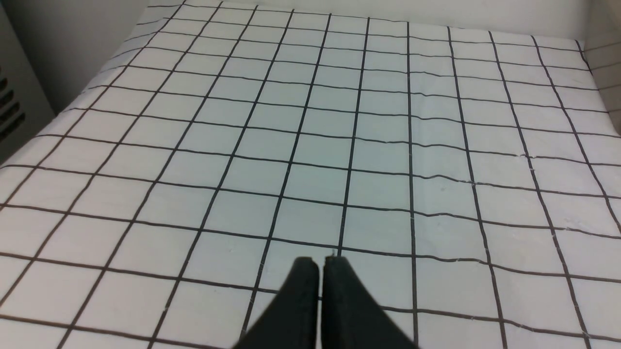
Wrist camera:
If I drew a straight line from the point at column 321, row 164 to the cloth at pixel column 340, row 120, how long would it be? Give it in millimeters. 61mm
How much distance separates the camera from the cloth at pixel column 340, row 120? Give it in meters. 0.387m
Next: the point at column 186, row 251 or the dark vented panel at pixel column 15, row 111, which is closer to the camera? the point at column 186, row 251
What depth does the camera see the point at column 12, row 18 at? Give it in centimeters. 61.7cm
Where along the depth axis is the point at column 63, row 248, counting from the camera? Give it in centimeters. 27.8cm
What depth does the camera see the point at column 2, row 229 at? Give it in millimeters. 286mm
